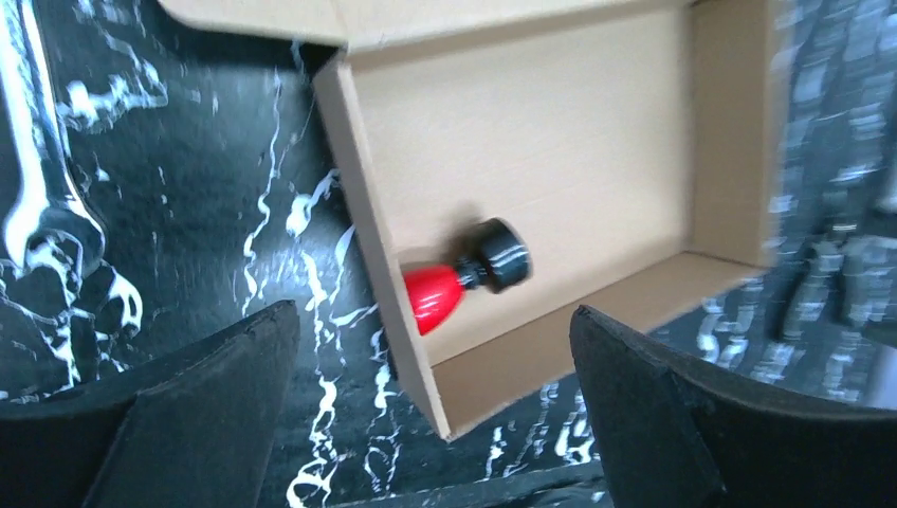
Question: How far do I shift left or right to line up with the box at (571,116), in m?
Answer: right by 0.085

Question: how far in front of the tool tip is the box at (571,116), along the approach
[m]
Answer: 0.171

